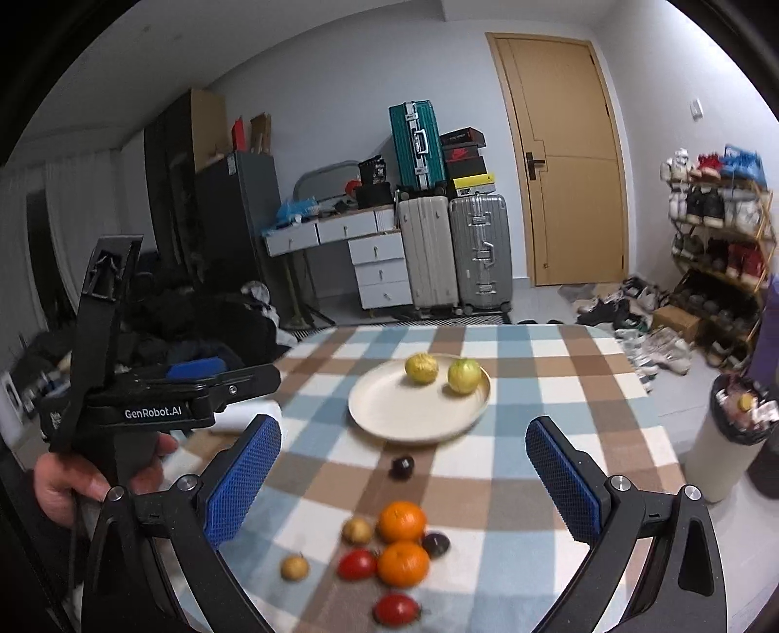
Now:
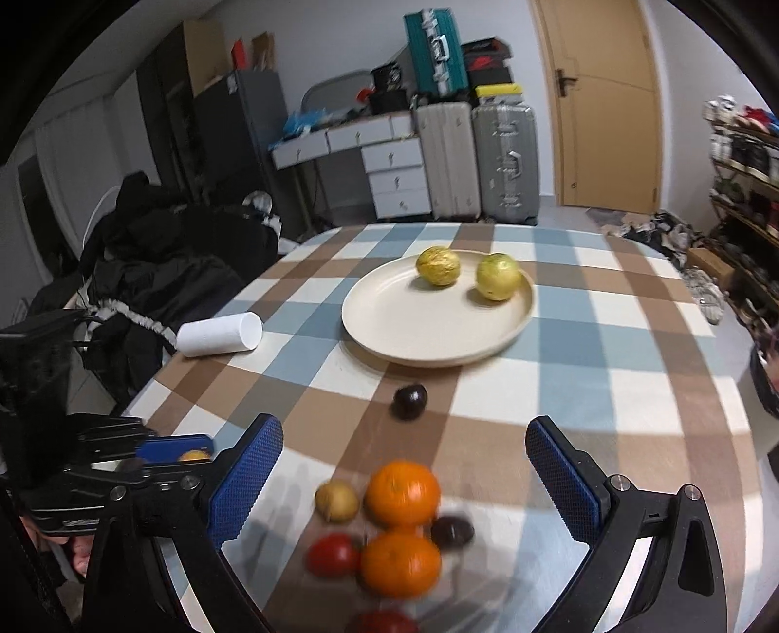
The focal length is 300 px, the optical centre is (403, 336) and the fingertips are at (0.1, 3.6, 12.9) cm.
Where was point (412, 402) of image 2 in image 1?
[404, 468]
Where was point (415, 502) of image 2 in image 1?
[410, 524]
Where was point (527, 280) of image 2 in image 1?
[487, 376]
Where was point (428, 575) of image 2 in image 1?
[423, 568]
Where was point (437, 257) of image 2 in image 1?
[422, 361]
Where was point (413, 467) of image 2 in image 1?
[408, 504]
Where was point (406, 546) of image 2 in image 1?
[407, 549]
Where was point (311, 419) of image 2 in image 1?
[331, 482]
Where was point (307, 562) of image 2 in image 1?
[338, 571]
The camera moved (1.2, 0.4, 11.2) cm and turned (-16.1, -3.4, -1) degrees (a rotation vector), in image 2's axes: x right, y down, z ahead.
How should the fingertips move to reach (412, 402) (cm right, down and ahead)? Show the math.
In image 1: (404, 468)
Lens distortion: too large to triangulate
Depth ~ 22.1 cm
Right of the camera = (x - centre x) * depth / focal length = (412 - 403) * 22.1 / 300 = 0.7 cm
Down from the camera = (y - centre y) * depth / focal length = (402 - 336) * 22.1 / 300 = 4.9 cm
From the fingertips = (right, down, depth) - fingertips = (0.7, 4.9, 22.1) - (0.1, 3.6, 12.9) = (0.6, 1.3, 9.2) cm
Would closing now pinch that exact spot? no
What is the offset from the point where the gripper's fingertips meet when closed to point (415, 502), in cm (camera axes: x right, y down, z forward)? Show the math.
In image 1: (410, 524)
Lens distortion: too large to triangulate
Depth ~ 14.5 cm
Right of the camera ~ 0.6 cm
Down from the camera ~ 9.0 cm
From the fingertips = (right, down, depth) - fingertips = (0.6, 9.0, 14.5) - (0.1, 3.6, 12.9) = (0.5, 5.4, 1.6) cm
Would closing now pinch that exact spot? no
